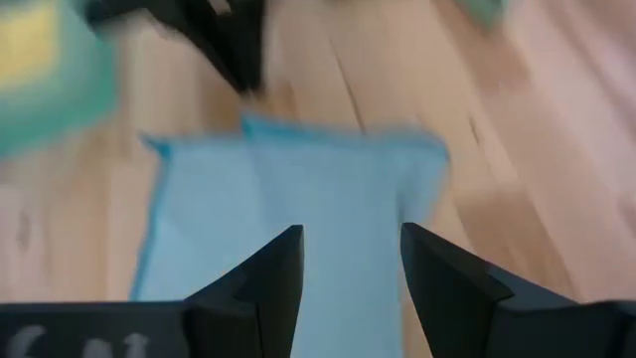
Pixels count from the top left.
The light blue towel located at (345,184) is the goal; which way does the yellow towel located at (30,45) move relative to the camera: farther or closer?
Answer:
closer
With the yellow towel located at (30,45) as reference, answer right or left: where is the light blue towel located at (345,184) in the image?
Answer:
right
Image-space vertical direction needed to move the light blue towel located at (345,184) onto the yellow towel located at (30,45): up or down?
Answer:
up
